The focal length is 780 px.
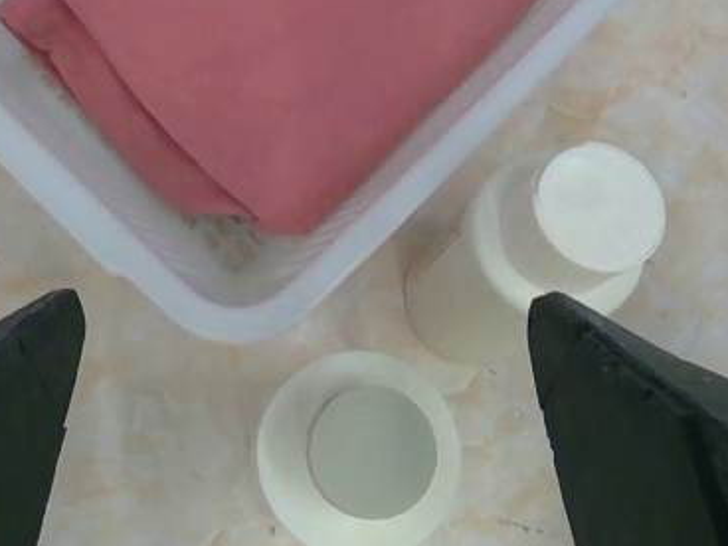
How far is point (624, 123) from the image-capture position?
0.457 meters

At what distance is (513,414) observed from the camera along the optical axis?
40.4 cm

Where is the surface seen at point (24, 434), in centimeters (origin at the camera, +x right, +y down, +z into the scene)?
(-5.3, 2.5, 11.8)

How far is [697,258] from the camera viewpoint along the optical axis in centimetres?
44.3

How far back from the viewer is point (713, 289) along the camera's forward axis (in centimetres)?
44.0

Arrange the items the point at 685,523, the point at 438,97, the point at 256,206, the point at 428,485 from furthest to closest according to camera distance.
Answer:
the point at 438,97
the point at 256,206
the point at 428,485
the point at 685,523

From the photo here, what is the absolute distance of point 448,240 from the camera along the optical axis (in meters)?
0.330

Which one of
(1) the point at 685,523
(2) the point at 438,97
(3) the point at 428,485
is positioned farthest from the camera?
(2) the point at 438,97

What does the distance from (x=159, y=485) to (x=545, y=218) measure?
22.4cm

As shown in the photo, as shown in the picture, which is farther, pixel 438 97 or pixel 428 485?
pixel 438 97

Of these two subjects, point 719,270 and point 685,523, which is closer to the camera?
point 685,523

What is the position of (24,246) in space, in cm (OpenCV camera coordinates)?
(-17.4, -1.4, 38.3)

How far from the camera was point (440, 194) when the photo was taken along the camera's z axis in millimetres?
428

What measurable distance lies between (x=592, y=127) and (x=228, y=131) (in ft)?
0.703

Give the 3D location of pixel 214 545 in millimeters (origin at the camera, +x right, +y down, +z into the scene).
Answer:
(-70, 127, 366)

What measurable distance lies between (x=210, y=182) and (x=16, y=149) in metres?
0.099

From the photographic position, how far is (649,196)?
0.885 ft

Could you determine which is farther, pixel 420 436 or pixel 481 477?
pixel 481 477

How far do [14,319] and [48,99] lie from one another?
31.0cm

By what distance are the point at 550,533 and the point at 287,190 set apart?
8.27 inches

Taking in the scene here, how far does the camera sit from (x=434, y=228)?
1.383ft

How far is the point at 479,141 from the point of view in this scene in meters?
0.324

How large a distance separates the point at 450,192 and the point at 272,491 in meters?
0.225
